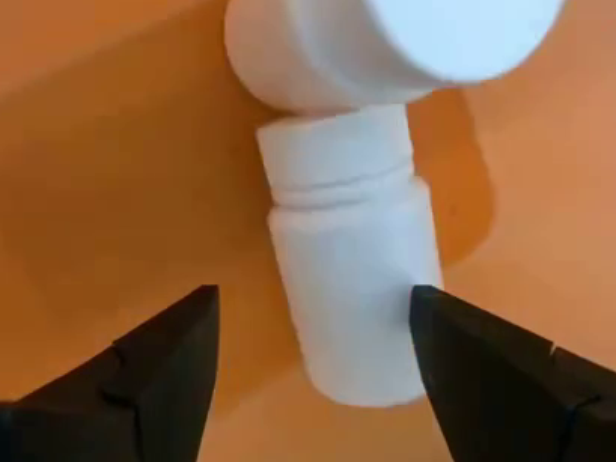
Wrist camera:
Operator: the spot at pixel (20,291) vs the spot at pixel (536,231), which is further away
Tell me briefly.
Robot: Farther: the spot at pixel (536,231)
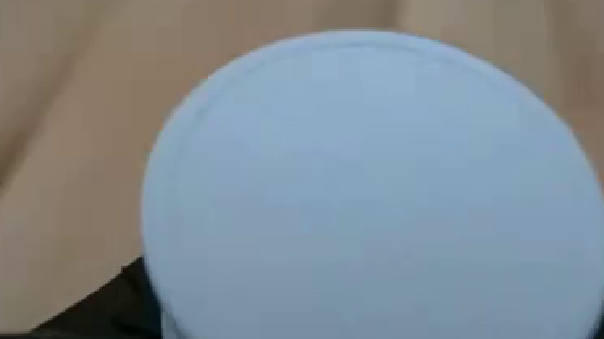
Operator: the spot at pixel (483,46) vs the spot at pixel (394,294), which is further away
Tell me briefly.
Robot: Farther: the spot at pixel (483,46)
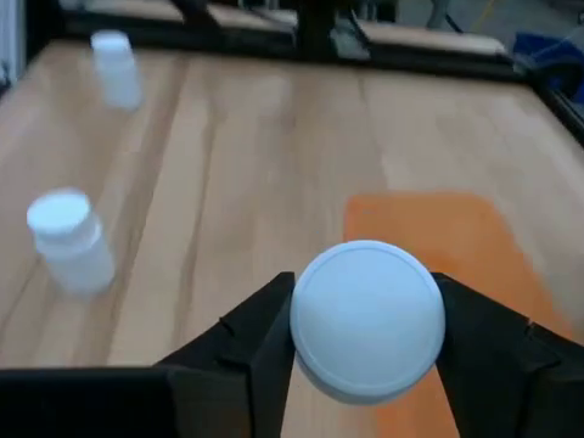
Operator: the spot at pixel (186,155) vs the spot at pixel (89,251), which is further away
Tell me briefly.
Robot: Farther: the spot at pixel (186,155)
